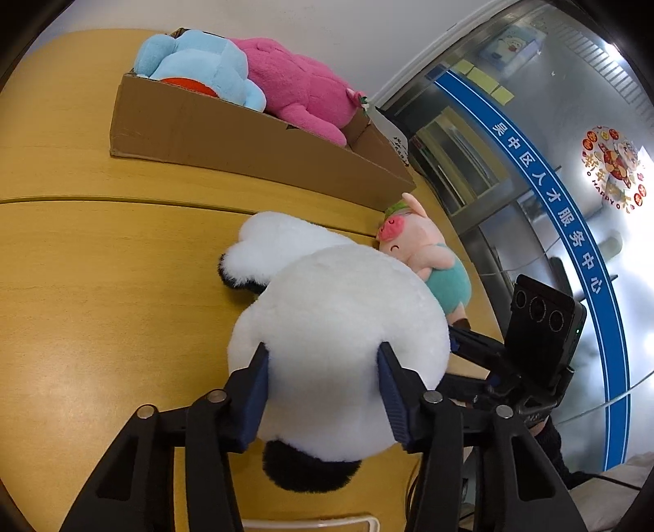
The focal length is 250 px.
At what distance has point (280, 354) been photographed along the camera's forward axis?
0.356ft

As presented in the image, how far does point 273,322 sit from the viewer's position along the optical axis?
0.373 feet

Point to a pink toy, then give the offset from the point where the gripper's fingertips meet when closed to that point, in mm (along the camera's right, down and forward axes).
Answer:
(294,94), offset (-47, -336, 191)

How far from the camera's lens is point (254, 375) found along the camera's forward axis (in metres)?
0.090

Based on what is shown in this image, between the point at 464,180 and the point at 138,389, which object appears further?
the point at 464,180

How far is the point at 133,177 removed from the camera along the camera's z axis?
0.557ft

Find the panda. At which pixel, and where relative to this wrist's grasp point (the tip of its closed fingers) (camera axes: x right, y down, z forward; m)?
(335,327), offset (0.005, -0.015, -0.023)

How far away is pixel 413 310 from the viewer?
4.75 inches

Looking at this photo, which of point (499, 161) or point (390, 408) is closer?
point (390, 408)

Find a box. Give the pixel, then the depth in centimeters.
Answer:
(245, 139), 21.6 centimeters

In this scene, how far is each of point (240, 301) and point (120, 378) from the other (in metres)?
0.114

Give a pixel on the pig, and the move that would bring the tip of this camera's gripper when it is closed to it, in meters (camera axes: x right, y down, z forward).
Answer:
(425, 262), offset (0.123, -0.058, 0.157)

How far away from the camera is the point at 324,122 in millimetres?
375

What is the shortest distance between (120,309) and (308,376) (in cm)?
13.7

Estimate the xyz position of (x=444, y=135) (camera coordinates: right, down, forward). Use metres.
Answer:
(0.478, -0.584, 0.796)

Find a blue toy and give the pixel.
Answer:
(196, 61)

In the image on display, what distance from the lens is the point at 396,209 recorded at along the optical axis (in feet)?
1.118

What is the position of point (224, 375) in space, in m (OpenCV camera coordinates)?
(-0.071, 0.066, 0.160)

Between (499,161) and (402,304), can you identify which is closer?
(402,304)

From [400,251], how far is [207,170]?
0.813 ft

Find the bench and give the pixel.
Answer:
(102, 287)

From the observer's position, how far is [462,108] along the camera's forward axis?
2.314ft

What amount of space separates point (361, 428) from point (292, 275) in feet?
0.272
